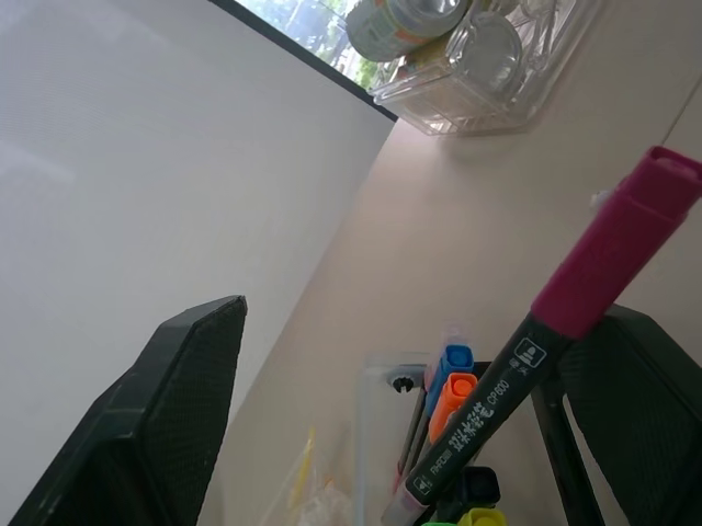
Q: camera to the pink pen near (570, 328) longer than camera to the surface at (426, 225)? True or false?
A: false
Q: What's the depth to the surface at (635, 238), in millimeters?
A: The surface at (635, 238) sits about 67 mm away.
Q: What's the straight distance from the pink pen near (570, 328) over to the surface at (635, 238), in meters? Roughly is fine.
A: 0.02 m or so.
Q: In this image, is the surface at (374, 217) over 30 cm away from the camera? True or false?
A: true
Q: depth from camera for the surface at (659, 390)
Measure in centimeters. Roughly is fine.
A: 6 cm or so.
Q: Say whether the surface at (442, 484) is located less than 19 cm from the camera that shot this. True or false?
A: true
